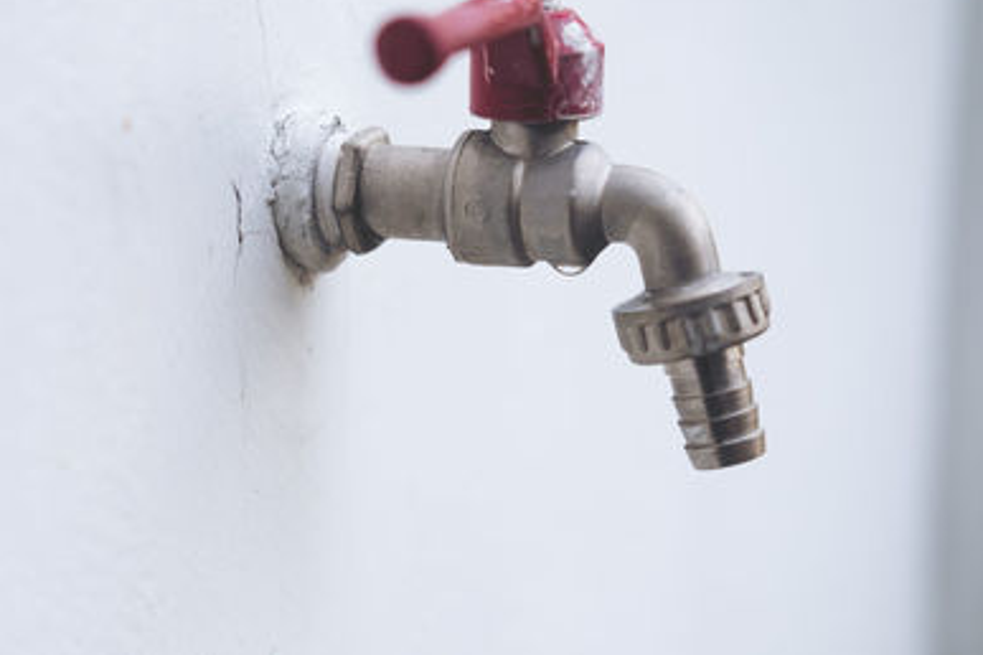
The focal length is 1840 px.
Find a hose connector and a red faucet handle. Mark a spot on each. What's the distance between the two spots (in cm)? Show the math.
Hose connector: pixel (704, 359), depth ≈ 36.3 cm
Red faucet handle: pixel (504, 54), depth ≈ 37.0 cm
Gap in the image plane ≈ 7.3 cm
Depth gap = 37.0 − 36.3 = 0.7 cm
Distance = √(gap in the image plane² + depth gap²) = √(7.3² + 0.7²) = 7.3 cm
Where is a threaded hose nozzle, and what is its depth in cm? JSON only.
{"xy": [717, 410], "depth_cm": 36.7}
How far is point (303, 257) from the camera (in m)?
0.412
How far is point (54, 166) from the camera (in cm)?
34.7
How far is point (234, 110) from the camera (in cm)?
39.3
